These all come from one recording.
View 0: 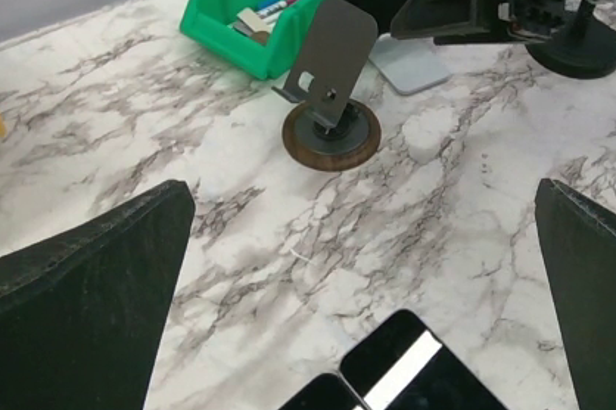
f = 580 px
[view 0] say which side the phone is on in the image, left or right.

right

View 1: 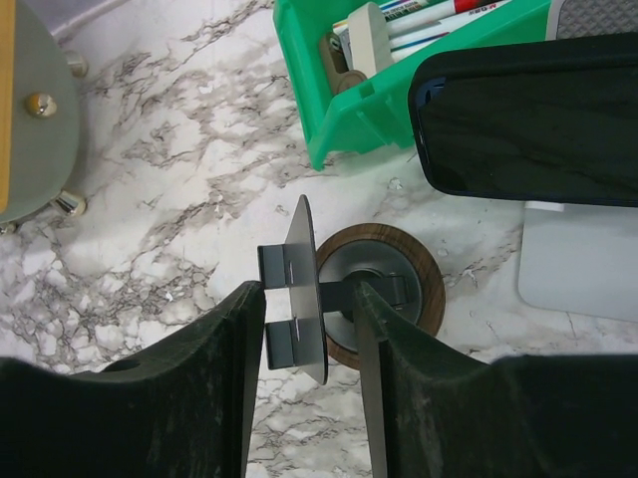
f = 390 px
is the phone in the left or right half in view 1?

right

